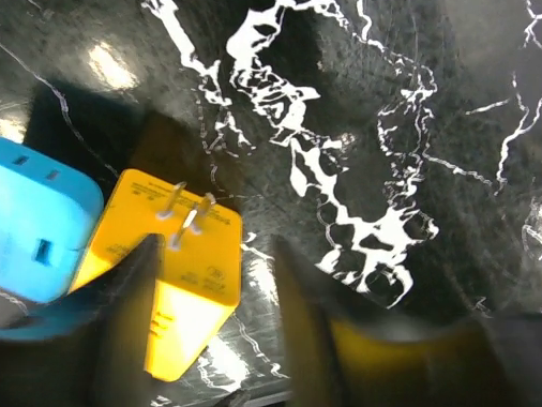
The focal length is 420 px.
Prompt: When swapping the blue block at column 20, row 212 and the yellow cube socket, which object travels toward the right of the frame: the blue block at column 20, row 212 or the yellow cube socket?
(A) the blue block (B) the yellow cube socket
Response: (A) the blue block

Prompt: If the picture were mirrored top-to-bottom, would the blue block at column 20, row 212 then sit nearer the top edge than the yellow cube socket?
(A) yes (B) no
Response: (B) no

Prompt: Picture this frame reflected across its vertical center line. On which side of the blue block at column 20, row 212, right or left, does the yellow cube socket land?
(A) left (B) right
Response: (A) left

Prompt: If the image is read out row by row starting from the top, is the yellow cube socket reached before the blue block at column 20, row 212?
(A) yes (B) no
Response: (B) no

